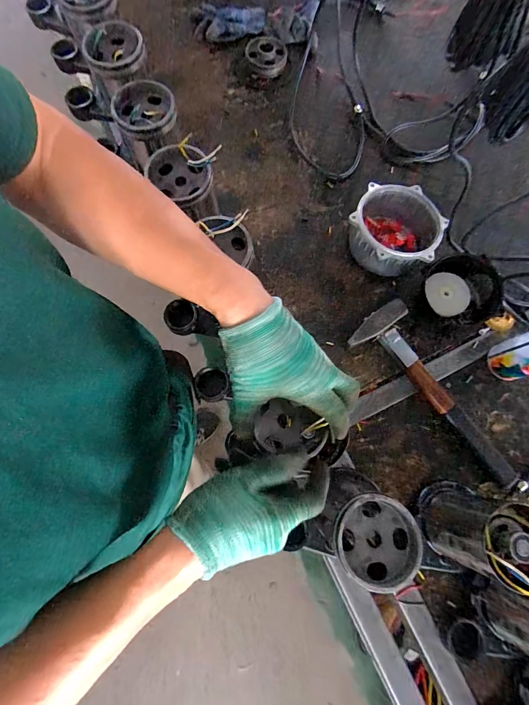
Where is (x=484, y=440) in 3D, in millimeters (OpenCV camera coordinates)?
(363, 146, 589)

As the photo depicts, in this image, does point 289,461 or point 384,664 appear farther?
point 384,664

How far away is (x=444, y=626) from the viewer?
0.503 m

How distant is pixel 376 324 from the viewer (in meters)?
0.607

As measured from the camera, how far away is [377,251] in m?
0.590

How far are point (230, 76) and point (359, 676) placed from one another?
172.0 cm

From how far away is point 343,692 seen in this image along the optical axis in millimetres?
1113

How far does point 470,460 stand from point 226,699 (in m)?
1.151

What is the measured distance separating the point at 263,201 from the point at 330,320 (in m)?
0.277

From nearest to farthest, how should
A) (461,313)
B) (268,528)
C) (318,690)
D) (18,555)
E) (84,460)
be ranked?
(18,555)
(84,460)
(268,528)
(461,313)
(318,690)

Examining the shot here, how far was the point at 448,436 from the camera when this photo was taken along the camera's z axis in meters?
0.591

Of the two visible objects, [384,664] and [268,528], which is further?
[384,664]

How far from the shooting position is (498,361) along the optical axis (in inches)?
23.68

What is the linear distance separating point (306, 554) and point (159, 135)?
1.287m

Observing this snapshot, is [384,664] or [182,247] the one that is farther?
[384,664]

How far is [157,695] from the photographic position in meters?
1.141

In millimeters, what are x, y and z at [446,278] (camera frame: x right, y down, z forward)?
(318, -130, 623)

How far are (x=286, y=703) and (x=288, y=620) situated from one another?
214mm

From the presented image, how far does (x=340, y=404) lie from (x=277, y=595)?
1180 millimetres

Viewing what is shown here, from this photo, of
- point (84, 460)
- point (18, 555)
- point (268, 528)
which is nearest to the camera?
point (18, 555)

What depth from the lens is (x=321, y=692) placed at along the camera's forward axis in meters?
1.116

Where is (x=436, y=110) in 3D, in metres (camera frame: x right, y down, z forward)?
(0.355, -0.500, 0.736)

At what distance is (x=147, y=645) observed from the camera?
1190mm
